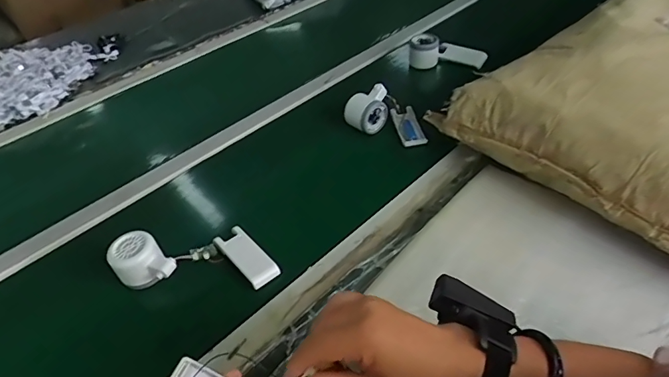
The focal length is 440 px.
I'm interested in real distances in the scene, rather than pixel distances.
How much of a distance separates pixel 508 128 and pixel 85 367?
2.024 ft

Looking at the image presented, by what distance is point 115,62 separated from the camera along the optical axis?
1.027m

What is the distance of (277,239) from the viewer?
110.9cm

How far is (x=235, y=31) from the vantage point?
1.100 metres

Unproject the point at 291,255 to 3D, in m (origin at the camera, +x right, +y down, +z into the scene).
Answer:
(-0.110, 0.173, 1.120)

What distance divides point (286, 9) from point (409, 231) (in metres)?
0.845

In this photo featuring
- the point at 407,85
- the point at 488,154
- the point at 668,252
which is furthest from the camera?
the point at 407,85

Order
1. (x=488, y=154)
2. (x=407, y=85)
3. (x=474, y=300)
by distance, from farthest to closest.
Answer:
(x=407, y=85)
(x=488, y=154)
(x=474, y=300)

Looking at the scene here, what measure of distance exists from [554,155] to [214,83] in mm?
1047

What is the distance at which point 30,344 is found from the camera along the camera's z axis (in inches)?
20.63

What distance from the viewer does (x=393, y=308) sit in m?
0.348

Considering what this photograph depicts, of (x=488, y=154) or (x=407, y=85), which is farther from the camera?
(x=407, y=85)

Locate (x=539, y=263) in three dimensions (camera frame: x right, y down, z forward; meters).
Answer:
(0.256, 0.093, 0.544)

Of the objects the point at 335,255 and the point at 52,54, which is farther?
the point at 52,54

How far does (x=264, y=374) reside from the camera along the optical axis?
467 mm

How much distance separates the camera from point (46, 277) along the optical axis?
0.537 meters

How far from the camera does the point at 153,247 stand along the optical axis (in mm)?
557

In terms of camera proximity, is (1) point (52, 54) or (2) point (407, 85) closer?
(2) point (407, 85)

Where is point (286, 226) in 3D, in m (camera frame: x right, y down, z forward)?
(-0.120, 0.095, 1.091)

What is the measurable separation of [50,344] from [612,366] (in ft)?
1.974

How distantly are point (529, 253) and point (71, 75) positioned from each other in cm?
97.3

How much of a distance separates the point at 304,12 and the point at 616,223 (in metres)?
0.975

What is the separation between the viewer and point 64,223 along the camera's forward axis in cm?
72.3
